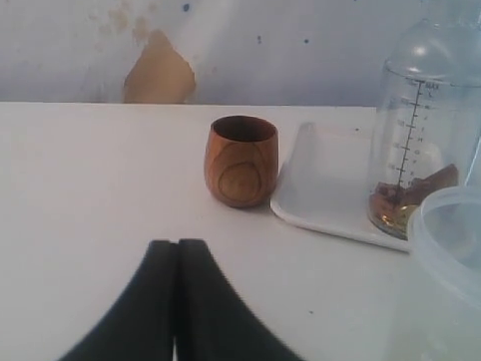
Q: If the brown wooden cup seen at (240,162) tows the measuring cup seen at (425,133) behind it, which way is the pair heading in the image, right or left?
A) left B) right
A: A)
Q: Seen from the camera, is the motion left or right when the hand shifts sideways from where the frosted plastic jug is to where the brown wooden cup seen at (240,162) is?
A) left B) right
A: A)
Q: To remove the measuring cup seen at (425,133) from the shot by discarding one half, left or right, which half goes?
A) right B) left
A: A)
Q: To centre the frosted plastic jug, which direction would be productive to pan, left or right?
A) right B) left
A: A)
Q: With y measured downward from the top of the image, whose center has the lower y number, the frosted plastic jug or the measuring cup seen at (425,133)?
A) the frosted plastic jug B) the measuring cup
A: B)
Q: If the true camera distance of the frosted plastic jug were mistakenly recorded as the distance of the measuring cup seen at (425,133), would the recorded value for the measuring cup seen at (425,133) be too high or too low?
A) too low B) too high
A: A)
